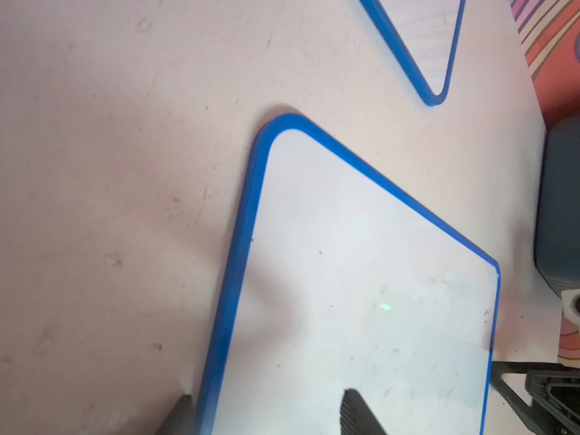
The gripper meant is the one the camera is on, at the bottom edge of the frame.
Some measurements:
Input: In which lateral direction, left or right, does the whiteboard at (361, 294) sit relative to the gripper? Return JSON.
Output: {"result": "right"}
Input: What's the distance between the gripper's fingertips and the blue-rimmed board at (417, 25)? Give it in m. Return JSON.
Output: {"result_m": 0.223}
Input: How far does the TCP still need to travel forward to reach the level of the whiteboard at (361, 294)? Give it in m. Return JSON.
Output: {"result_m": 0.064}
